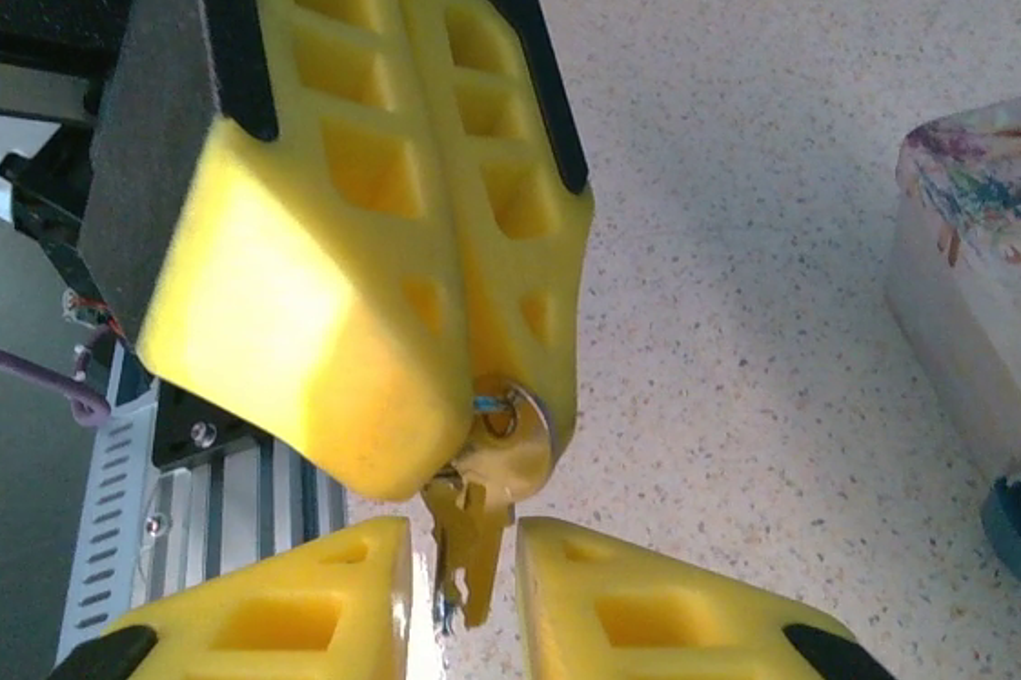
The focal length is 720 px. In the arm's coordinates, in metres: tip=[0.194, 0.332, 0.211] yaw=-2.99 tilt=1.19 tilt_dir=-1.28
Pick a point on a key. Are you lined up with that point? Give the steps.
Key: pixel (474, 550)
Where the gripper would land, going straight down: (462, 551)
Error right in the picture ≈ 0.005 m
Error up in the picture ≈ -0.005 m
Picture right, in the arm's axes = (cos(yaw), sin(yaw)) = (cos(-2.99), sin(-2.99)) = (-0.989, -0.151)
Picture up, in the arm's axes = (-sin(yaw), cos(yaw)) = (0.151, -0.989)
Move = error right * picture right + error up * picture up = 0.005 * (-0.989, -0.151) + (-0.005) * (0.151, -0.989) = (-0.006, 0.004) m
New position = tip + move = (0.194, 0.332) + (-0.006, 0.004) = (0.188, 0.336) m
Length of the move = sqrt((-0.006)^2 + 0.004^2) = 0.007 m
Lined up (within 0.02 m)? 0.007 < 0.02, so yes
